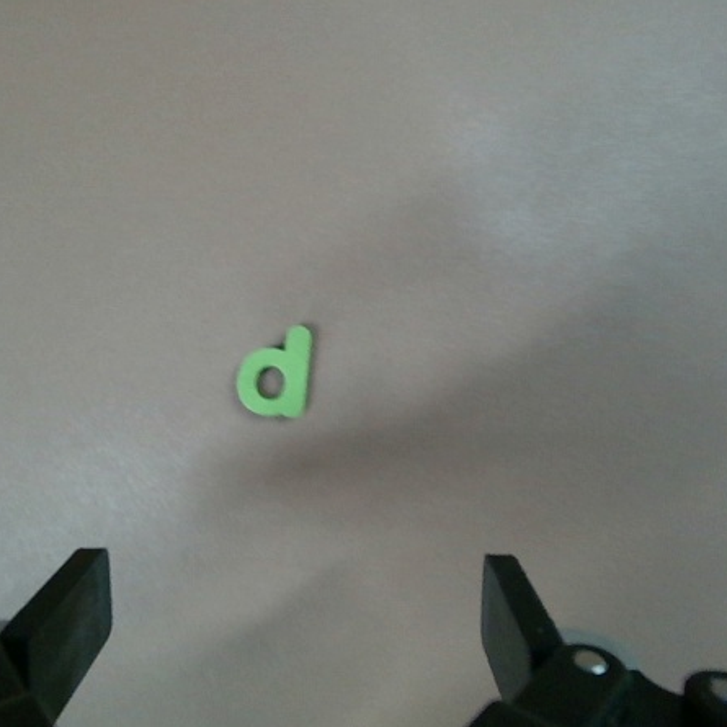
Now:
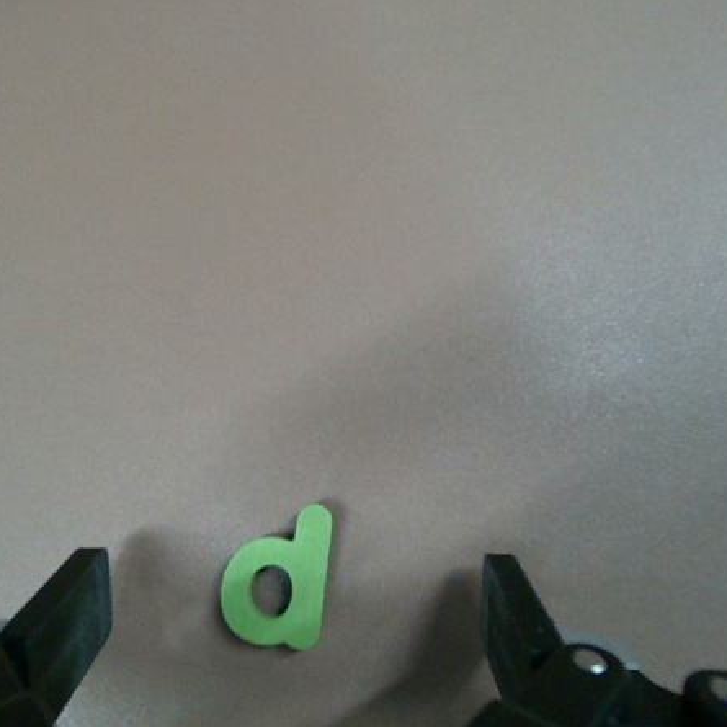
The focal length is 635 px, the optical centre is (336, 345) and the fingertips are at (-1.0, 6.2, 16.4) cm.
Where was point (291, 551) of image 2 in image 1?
[283, 357]
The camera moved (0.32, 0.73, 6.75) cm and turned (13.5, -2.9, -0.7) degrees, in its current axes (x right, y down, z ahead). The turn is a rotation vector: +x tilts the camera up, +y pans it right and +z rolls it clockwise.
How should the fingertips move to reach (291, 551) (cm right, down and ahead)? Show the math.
Match in image 1: (283, 357)
Lens distortion: small
Without the rotation = (283, 357) rotated by (-13.5, 2.9, 0.7) degrees = (313, 509)
Shift in y = 509 - 551 = -42 px
Pixels from centre = 509 - 345 = 164 px
Depth = (focal length * move down - pixels from centre * move ahead) / shift = (635 * 0.73 - 164 * 6.75) / (-42) = (463.55 - 1107) / (-42) = -643.45 / (-42) = 15.3 cm
Right of the camera = (x - centre x) * depth / focal length = (291 - 336) * 15.3 / 635 = -1.1 cm
Down from the camera = (y - centre y) * depth / focal length = (551 - 345) * 15.3 / 635 = 5.0 cm
From the fingertips = (right, down, depth) - fingertips = (-1.1, 5.0, 15.3) - (-1.0, 6.2, 16.4) = (-0.1, -1.2, -1.1) cm
Between the fingers? maybe
